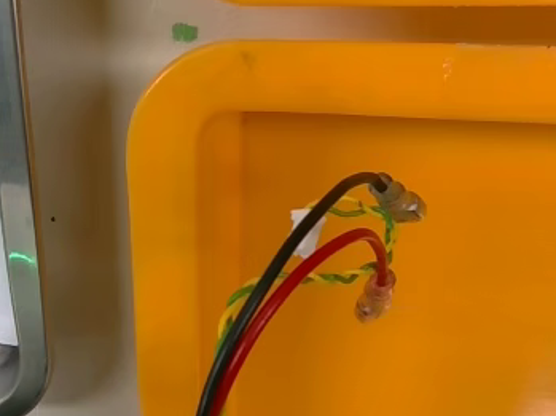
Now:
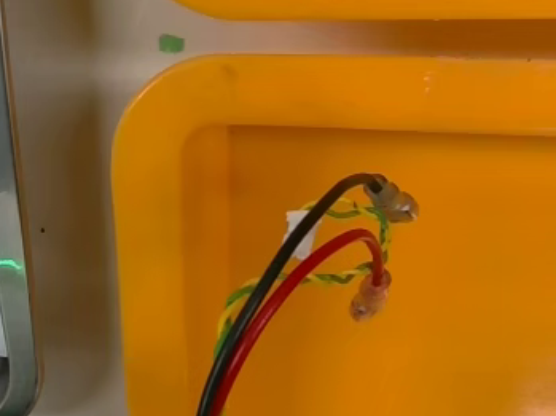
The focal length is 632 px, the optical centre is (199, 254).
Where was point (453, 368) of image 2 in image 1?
[463, 361]
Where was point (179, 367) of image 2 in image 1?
[191, 355]
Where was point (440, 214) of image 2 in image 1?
[452, 205]
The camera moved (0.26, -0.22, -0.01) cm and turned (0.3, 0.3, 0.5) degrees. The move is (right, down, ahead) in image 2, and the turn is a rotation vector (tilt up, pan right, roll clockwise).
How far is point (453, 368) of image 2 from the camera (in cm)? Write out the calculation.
Same point in image 1: (463, 361)
Lens distortion: small
Without the rotation = (463, 361) rotated by (-0.3, -0.3, -0.5) degrees = (460, 362)
Parallax in x = 460 - 453 = 7 px, too small to triangulate
Estimated depth: about 22.1 cm
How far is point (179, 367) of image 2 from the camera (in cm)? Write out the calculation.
Same point in image 1: (191, 355)
Lens distortion: small
Without the rotation = (191, 355) rotated by (-0.3, -0.3, -0.5) degrees = (189, 358)
Parallax in x = 189 - 179 = 10 px
Pixels from centre = 189 - 199 = -10 px
Depth = (focal length * move right - pixels from centre * move ahead) / parallax = (632 * 0.26 - (-10) * (-0.01)) / 10 = (164.32 - 0.1) / 10 = 164.22 / 10 = 16.4 cm
